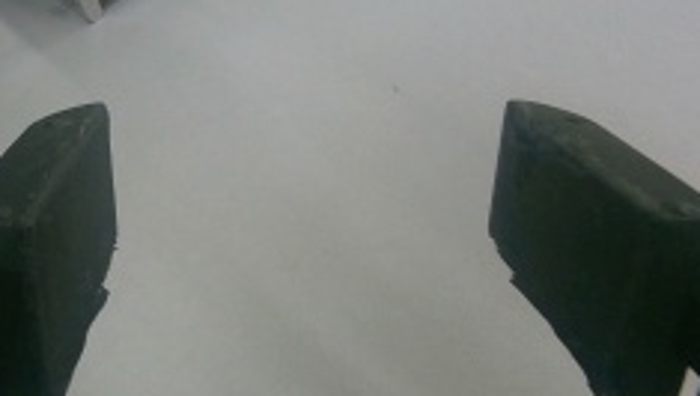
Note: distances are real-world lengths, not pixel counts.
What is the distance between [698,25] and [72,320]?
0.226 m

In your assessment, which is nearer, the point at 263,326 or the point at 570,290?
the point at 570,290

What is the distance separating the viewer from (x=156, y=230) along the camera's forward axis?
18.6 centimetres

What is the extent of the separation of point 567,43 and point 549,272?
0.152 meters

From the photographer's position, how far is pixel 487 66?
8.67 inches

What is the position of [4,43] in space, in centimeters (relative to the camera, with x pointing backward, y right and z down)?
(-22.2, -12.8, -5.7)

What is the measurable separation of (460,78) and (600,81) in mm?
44

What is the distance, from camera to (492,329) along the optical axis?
0.175 m

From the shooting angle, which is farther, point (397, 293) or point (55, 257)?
point (397, 293)

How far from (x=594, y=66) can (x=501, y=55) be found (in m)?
0.029

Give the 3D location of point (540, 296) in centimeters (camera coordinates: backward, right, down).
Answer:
(-9.7, 2.6, 1.4)

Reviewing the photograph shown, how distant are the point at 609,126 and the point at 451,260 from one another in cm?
6.9

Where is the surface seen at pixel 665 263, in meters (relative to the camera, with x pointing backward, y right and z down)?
(-0.078, 0.035, 0.007)

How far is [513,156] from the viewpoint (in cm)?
10.0

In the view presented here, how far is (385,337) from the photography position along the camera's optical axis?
173 mm

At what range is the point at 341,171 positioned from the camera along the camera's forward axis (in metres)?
0.198

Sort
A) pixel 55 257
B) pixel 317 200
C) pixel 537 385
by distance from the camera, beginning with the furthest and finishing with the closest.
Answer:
pixel 317 200, pixel 537 385, pixel 55 257

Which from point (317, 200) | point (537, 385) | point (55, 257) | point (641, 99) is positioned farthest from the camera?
point (641, 99)

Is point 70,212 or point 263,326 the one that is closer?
point 70,212

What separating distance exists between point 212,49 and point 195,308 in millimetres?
96

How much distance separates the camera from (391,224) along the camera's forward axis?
0.190m

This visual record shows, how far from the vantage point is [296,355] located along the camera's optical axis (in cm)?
17.0

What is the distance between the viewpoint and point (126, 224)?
187 millimetres
